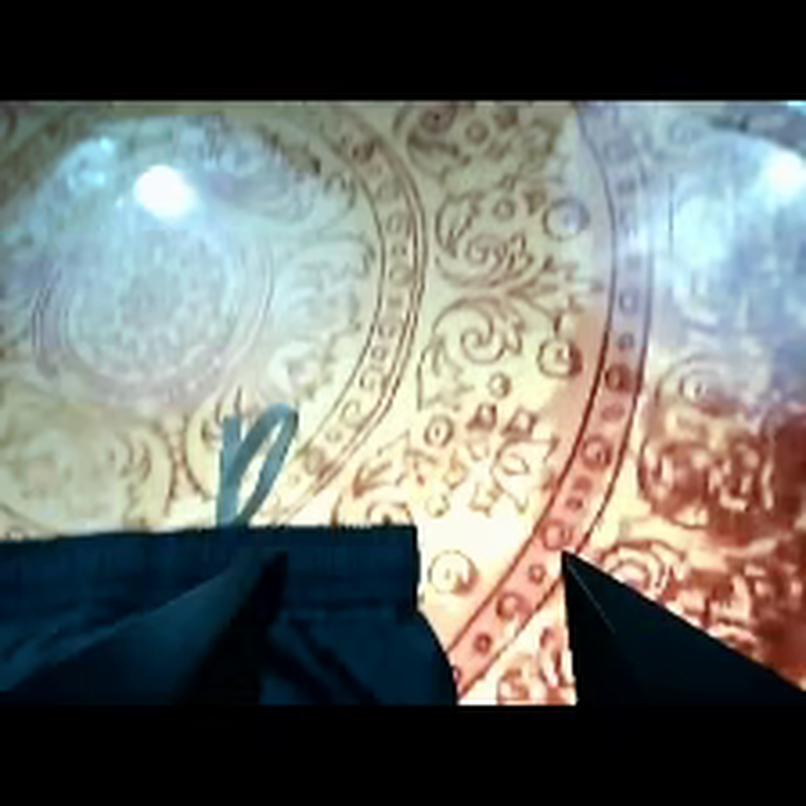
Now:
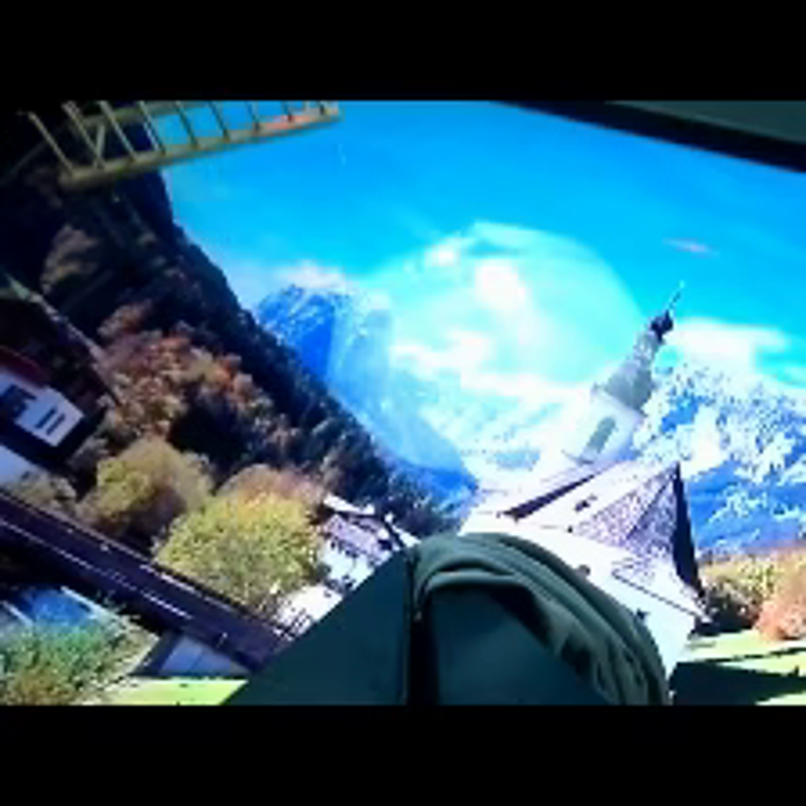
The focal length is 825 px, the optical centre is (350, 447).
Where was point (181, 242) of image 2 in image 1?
out of view
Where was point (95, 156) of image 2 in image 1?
out of view
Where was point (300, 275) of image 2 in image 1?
out of view
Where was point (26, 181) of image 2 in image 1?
out of view
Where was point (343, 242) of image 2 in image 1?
out of view
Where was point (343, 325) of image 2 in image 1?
out of view
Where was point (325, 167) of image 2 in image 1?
out of view
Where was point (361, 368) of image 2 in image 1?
out of view
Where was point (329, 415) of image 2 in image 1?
out of view
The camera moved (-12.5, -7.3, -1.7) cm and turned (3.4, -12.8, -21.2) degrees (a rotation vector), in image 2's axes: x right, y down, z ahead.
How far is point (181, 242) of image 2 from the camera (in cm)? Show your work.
In image 1: out of view, so can't triangulate
Estimated depth ≈ 86.0 cm
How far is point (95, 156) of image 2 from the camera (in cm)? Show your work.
In image 1: out of view, so can't triangulate
Estimated depth ≈ 93.9 cm
